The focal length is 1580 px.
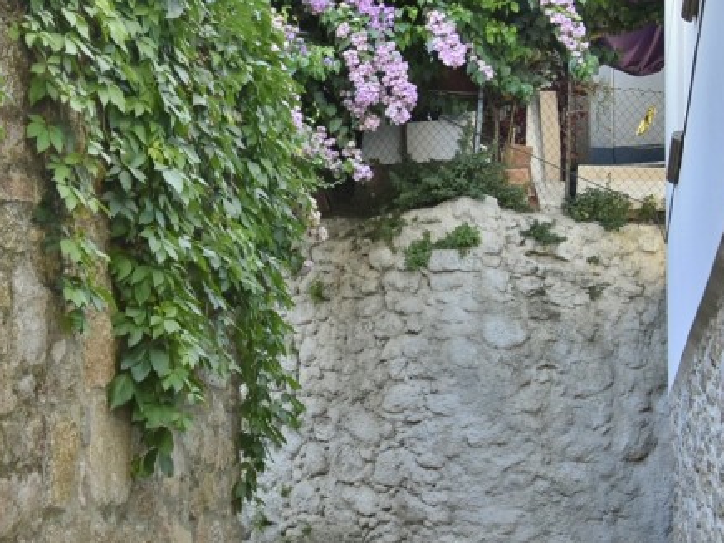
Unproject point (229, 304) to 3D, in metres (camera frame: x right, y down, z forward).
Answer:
(-0.50, 0.13, 5.98)

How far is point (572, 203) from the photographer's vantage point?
11.7 meters

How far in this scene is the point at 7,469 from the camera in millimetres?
4361

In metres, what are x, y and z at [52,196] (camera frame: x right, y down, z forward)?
(-0.91, -0.22, 4.59)

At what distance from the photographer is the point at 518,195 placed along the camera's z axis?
11.6 m

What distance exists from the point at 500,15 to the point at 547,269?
1.87 metres

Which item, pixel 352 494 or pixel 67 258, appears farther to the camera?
pixel 352 494

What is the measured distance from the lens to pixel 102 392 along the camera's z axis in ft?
16.1

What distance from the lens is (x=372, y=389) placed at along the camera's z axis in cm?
1143

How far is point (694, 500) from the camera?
851cm

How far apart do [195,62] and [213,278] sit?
76 cm

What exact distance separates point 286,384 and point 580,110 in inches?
266

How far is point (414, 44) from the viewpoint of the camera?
37.7 ft

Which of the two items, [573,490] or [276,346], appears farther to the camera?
[573,490]

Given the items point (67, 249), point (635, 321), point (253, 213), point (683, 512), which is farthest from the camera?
point (635, 321)

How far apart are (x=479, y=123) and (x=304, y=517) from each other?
10.4ft

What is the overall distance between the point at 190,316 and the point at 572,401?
6491 millimetres

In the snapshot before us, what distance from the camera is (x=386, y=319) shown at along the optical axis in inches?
451

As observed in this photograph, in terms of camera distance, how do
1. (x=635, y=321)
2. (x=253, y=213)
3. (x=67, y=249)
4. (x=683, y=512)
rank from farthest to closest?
(x=635, y=321), (x=683, y=512), (x=253, y=213), (x=67, y=249)

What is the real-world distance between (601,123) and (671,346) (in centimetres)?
397

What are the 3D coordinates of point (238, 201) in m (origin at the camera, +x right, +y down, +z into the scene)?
(-0.45, -0.26, 5.77)

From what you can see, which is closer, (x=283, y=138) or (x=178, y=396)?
(x=178, y=396)

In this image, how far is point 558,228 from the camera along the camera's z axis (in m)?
11.6
